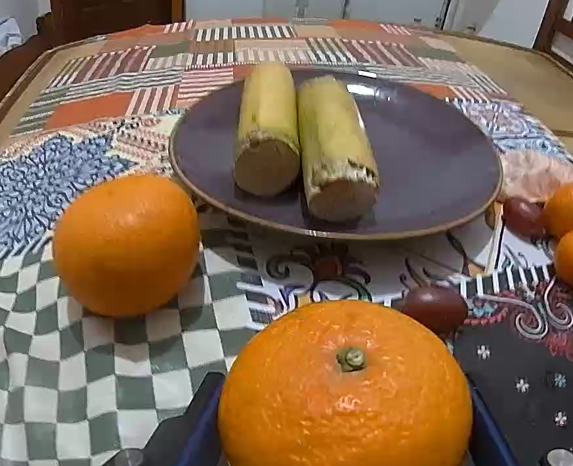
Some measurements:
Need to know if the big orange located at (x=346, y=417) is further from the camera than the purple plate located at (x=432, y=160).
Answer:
no
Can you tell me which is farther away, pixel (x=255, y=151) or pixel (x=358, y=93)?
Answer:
Comparing pixel (x=255, y=151) with pixel (x=358, y=93), the object at greater depth is pixel (x=358, y=93).
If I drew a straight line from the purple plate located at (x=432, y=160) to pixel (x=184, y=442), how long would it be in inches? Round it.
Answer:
The segment joining the purple plate located at (x=432, y=160) and pixel (x=184, y=442) has a length of 8 inches.
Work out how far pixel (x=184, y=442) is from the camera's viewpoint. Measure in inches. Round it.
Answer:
Pixel (x=184, y=442) is at a depth of 3 inches.
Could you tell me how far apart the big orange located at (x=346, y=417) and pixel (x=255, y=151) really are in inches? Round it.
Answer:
From the big orange located at (x=346, y=417) to pixel (x=255, y=151) it is 5 inches.
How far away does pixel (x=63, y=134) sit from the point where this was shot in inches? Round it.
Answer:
Measured from the camera, pixel (x=63, y=134) is 11 inches away.
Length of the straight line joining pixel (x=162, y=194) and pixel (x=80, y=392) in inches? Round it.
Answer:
Between pixel (x=162, y=194) and pixel (x=80, y=392), the distance is 3 inches.
